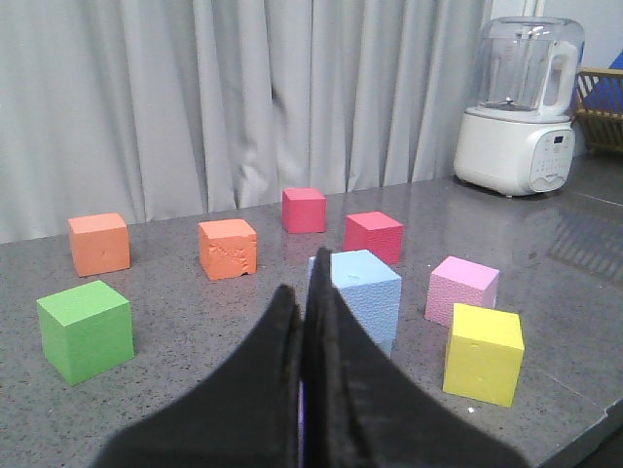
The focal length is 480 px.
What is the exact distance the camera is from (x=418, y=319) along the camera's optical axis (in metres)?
0.560

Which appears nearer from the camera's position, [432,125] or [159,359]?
[159,359]

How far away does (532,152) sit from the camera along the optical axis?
98.3 centimetres

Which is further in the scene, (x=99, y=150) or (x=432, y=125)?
(x=432, y=125)

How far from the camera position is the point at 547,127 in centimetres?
99.5

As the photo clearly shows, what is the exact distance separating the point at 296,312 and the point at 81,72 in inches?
27.05

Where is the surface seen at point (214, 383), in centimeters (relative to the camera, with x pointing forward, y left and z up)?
(7.4, 1.5, -2.6)

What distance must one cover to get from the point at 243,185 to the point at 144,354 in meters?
0.459

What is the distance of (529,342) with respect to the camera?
20.78 inches

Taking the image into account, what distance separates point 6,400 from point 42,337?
0.207 feet

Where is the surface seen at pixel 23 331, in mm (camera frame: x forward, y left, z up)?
(499, 299, -123)

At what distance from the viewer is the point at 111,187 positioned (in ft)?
2.478

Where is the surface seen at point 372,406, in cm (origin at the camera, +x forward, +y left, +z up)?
(6.8, -0.9, -2.8)

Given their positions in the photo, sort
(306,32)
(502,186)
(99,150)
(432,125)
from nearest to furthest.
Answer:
(99,150) → (306,32) → (502,186) → (432,125)

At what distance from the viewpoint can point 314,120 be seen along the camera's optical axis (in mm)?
922

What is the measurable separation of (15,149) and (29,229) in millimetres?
120

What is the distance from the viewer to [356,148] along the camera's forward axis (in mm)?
1001

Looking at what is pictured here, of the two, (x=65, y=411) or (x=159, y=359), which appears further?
(x=159, y=359)

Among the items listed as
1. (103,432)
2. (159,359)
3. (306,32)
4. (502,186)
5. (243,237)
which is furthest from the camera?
(502,186)

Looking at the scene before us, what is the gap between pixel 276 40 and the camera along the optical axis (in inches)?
33.19

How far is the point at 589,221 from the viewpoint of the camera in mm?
921

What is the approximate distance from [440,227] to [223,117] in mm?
425

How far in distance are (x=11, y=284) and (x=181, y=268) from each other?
0.657ft
